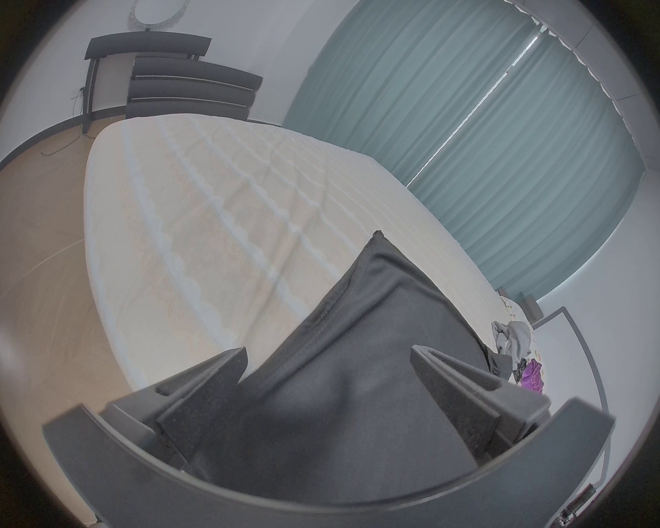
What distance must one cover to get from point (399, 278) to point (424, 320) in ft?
0.276

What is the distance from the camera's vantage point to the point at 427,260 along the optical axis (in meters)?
0.451

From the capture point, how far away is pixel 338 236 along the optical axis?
28.9 cm

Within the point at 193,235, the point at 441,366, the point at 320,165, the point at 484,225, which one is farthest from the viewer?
the point at 484,225

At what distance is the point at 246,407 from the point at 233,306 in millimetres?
82

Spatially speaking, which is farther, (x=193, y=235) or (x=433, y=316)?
(x=433, y=316)

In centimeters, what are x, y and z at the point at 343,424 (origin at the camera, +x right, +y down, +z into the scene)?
(1.3, 14.0, 12.2)

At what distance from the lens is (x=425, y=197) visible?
1.381 meters

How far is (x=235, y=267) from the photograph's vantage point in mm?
164

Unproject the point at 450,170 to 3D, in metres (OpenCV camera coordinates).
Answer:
(1.002, -0.770, 1.182)

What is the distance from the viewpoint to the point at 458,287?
19.23 inches

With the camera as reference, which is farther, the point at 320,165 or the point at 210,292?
the point at 320,165

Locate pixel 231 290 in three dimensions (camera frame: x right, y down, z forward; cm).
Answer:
(-8.8, 2.4, 14.9)

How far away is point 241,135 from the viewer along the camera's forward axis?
0.339 metres

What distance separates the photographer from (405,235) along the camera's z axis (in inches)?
18.15

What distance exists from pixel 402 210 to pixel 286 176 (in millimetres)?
479

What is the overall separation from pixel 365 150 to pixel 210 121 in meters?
1.538

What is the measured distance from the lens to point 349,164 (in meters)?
0.641

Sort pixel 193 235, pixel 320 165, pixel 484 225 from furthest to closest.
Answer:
pixel 484 225, pixel 320 165, pixel 193 235

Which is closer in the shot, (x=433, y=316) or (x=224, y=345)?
(x=224, y=345)

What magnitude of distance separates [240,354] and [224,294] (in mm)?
75

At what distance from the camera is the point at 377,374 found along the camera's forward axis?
17.1cm

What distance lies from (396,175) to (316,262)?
1580mm
